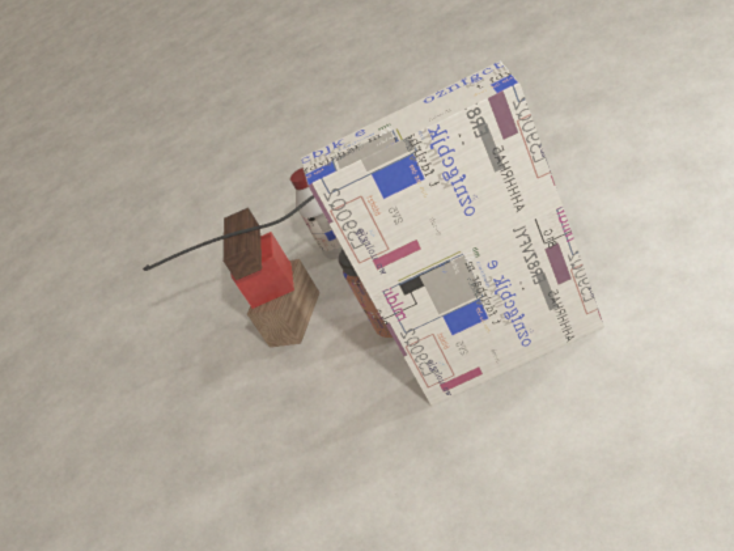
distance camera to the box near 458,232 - 757 millimetres.
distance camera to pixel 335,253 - 1122 millimetres.
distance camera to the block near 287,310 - 1011 millimetres.
